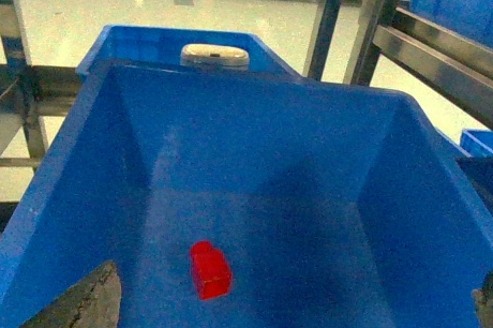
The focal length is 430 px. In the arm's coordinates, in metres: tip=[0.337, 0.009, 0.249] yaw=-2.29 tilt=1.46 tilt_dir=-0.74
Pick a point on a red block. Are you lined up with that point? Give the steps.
Red block: at (210, 270)
Going straight down, the gripper lands: below the picture
Offset right in the picture ≈ -0.030 m
Offset up in the picture ≈ 0.237 m
Picture right, in the arm's axes = (cos(yaw), sin(yaw)) = (cos(-2.29), sin(-2.29)) = (-0.659, -0.752)
Picture up, in the arm's axes = (-sin(yaw), cos(yaw)) = (0.752, -0.659)
Move = offset right * picture right + offset up * picture up = -0.030 * (-0.659, -0.752) + 0.237 * (0.752, -0.659) = (0.198, -0.134) m
New position = tip + move = (0.337, 0.009) + (0.198, -0.134) = (0.535, -0.125) m
Length of the move = sqrt(0.198^2 + (-0.134)^2) = 0.239 m
Lined up (within 0.02 m)? 0.239 >= 0.02, so no
